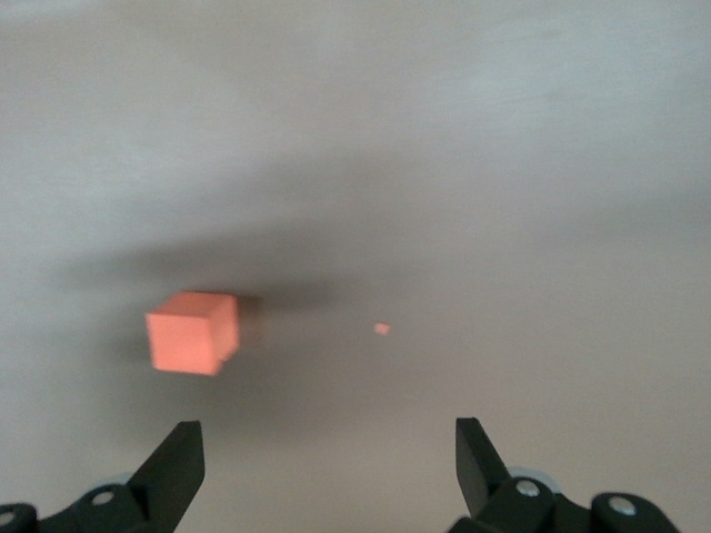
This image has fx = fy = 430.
more remote of the spot at pixel (x=508, y=516) and the spot at pixel (x=299, y=245): The spot at pixel (x=299, y=245)
farther from viewpoint the orange crumb at (x=380, y=329) vs the spot at pixel (x=122, y=424): The spot at pixel (x=122, y=424)
depth excess of the spot at pixel (x=630, y=480) over the spot at pixel (x=689, y=232): 8.3 centimeters
